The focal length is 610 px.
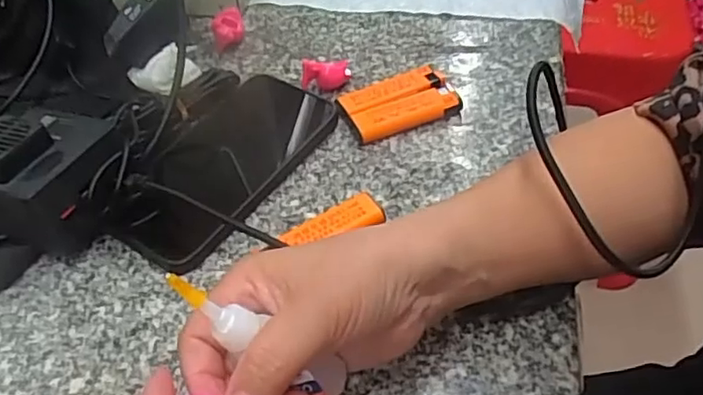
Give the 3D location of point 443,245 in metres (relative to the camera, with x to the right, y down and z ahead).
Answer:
(0.041, 0.021, 0.276)

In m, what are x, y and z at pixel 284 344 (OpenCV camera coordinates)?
(-0.025, 0.055, 0.231)

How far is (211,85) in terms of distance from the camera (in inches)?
17.64

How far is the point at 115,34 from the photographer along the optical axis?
1.460 feet

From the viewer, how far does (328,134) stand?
0.44 m

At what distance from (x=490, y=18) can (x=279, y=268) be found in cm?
34.6

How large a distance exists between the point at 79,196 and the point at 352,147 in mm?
176

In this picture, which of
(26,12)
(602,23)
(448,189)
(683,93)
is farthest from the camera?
(602,23)

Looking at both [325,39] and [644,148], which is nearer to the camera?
[644,148]

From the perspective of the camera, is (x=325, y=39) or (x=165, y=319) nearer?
(x=165, y=319)

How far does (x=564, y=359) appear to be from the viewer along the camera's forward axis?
319 mm

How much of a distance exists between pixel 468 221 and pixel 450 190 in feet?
0.35

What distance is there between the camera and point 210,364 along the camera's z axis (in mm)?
250

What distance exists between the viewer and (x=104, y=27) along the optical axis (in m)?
0.47

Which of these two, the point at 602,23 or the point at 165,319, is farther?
the point at 602,23

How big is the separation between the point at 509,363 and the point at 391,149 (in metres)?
0.17

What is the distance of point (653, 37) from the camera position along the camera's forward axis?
2.990 ft

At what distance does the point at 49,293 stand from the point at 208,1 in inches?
11.10

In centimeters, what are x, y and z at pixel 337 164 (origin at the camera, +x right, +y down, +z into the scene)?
(-0.9, -2.3, 41.7)

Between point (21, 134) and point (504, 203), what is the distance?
269 mm

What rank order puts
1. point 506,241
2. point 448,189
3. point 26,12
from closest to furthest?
point 506,241, point 448,189, point 26,12

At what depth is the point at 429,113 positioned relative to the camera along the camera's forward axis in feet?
1.42

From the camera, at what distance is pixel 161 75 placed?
453 mm
